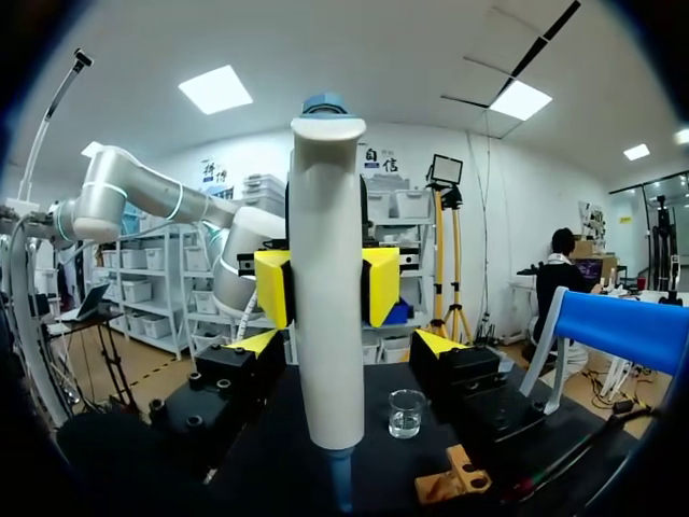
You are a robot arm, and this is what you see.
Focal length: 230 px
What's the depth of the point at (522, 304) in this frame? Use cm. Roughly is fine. 227 centimeters
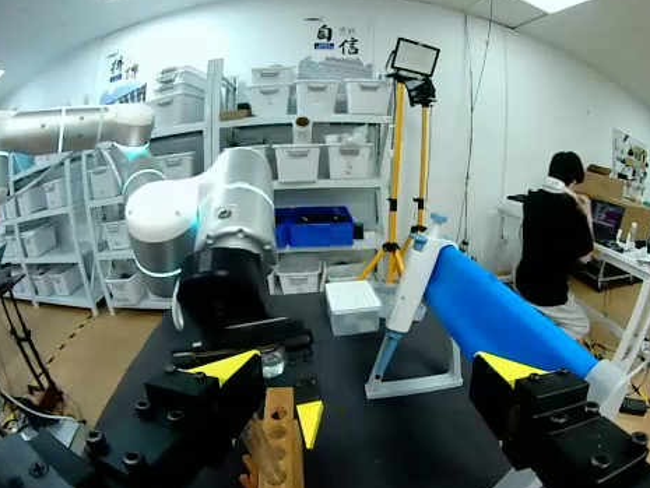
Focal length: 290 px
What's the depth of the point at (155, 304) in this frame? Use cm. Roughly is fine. 205 centimeters
